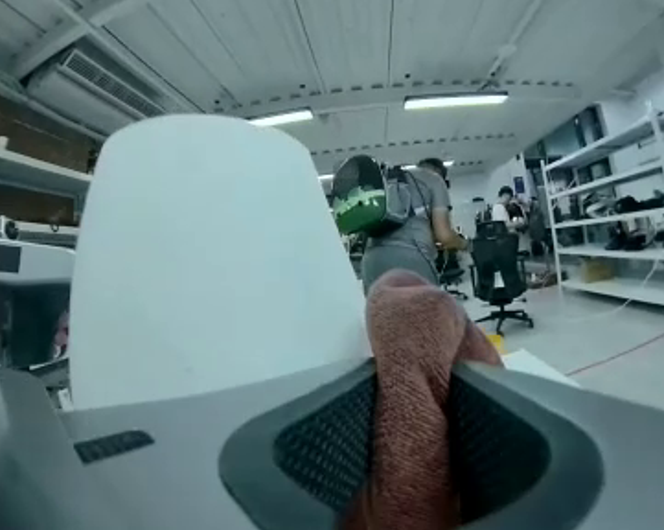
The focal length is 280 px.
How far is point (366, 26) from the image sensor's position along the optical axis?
185.7cm

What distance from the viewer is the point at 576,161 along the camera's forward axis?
2.425 metres

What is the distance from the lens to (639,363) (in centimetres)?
112.5

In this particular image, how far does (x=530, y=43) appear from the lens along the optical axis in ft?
5.645

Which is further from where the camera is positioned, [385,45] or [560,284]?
[560,284]

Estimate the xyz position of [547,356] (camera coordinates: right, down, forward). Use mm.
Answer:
(1682, 822, 1791)

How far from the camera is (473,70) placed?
2.363 metres

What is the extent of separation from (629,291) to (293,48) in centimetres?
421.4

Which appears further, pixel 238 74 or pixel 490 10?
pixel 238 74

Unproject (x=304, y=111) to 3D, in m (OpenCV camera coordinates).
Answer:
(-0.354, -1.571, 2.685)

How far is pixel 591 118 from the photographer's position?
11.388 feet

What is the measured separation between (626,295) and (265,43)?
4.294m

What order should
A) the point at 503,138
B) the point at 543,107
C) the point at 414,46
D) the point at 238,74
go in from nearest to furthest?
the point at 414,46 → the point at 238,74 → the point at 543,107 → the point at 503,138

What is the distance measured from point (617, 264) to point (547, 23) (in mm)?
3088

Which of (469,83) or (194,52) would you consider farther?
(469,83)

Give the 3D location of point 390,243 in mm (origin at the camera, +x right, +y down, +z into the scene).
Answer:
(283, -101, 1332)

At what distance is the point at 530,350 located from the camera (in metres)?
1.993

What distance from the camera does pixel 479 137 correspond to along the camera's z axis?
415.8 cm

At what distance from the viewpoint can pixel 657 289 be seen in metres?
1.556

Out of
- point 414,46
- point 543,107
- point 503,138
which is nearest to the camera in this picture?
point 414,46

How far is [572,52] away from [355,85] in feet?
8.350

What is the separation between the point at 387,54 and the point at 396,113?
133.1 centimetres

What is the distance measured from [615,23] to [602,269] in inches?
112.77
